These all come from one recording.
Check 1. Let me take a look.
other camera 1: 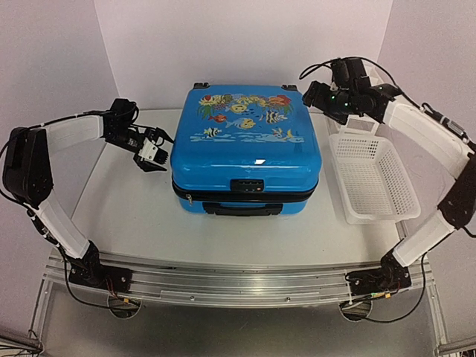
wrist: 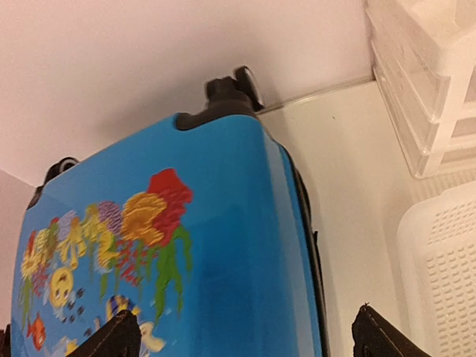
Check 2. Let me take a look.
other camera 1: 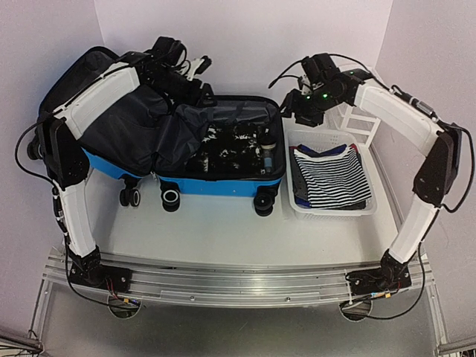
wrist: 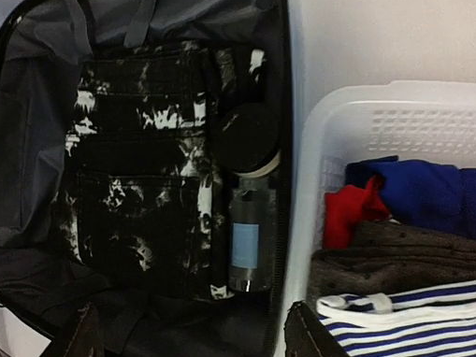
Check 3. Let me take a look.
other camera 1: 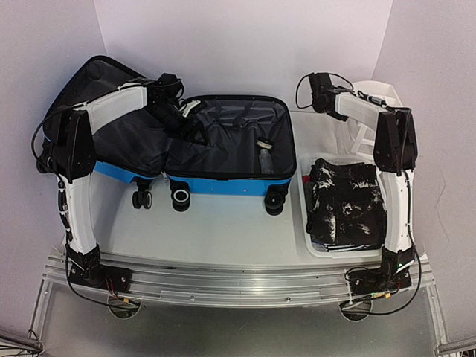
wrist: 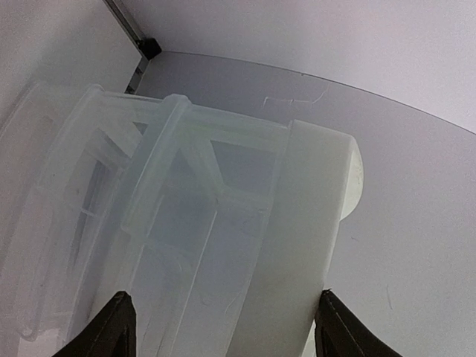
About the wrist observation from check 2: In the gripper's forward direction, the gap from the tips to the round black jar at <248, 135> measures 18.5 cm.
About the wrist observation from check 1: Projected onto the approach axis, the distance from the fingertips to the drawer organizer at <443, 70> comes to 12.7 cm.
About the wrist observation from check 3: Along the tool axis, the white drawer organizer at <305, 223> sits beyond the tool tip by 1.3 cm.
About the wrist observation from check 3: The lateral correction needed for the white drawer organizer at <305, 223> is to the right.
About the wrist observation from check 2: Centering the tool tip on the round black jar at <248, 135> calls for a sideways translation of 3.8 cm right.
